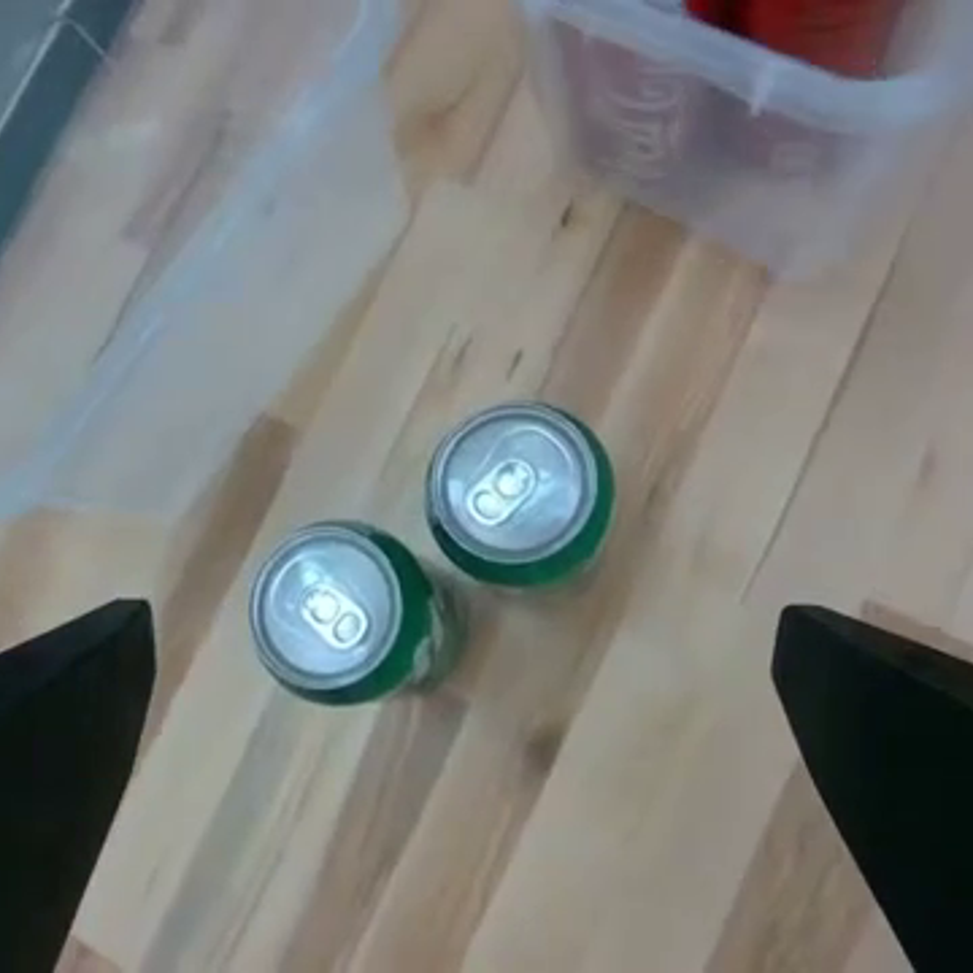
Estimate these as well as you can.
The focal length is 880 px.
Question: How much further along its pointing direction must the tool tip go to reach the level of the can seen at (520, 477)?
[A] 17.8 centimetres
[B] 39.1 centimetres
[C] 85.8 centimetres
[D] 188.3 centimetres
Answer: A

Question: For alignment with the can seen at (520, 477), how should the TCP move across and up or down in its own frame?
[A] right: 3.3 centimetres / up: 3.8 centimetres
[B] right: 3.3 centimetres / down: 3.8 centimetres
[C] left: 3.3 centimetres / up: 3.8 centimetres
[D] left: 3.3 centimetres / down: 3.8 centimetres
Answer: B

